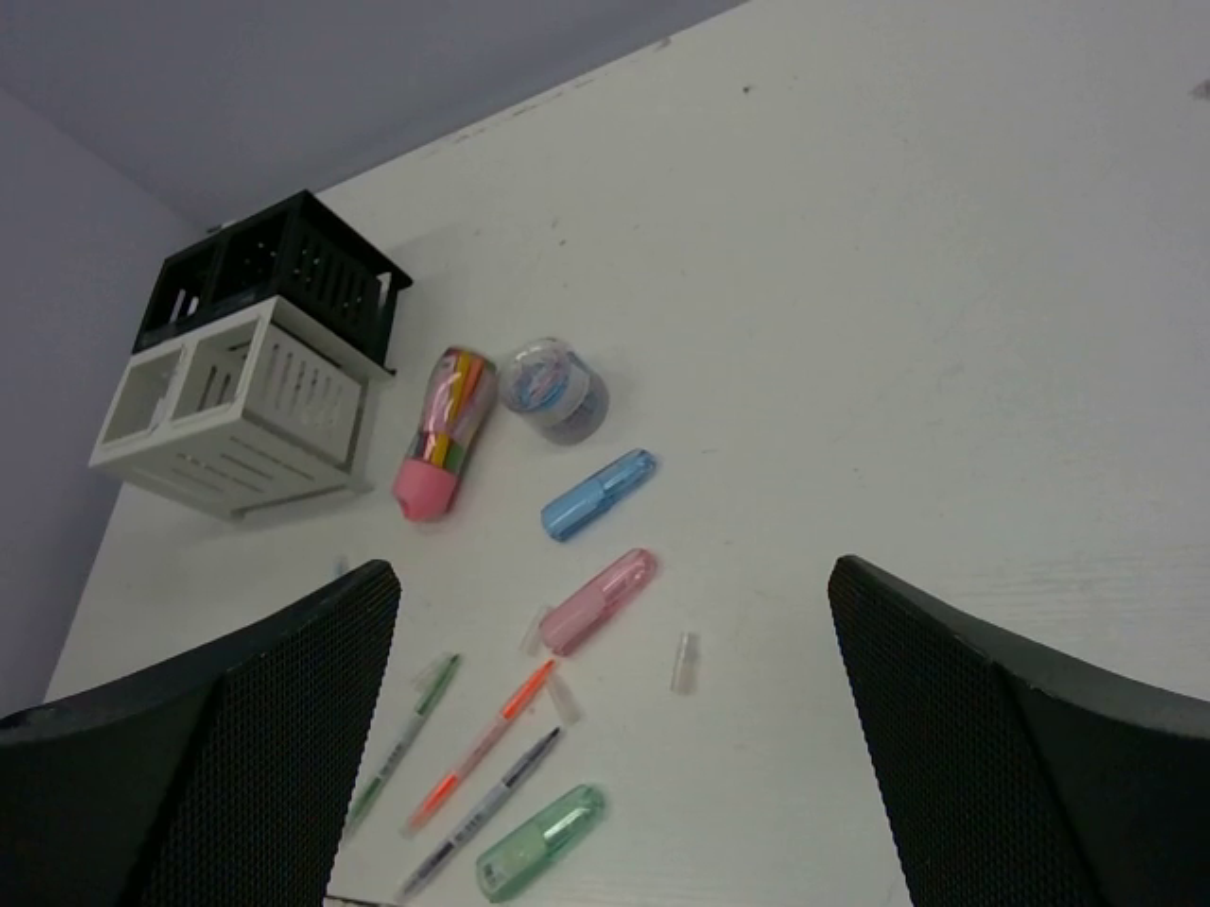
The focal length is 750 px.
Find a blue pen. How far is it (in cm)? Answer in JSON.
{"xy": [607, 486], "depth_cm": 48.0}
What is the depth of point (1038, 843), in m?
0.075
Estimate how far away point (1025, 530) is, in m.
0.364
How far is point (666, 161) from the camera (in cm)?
59.8
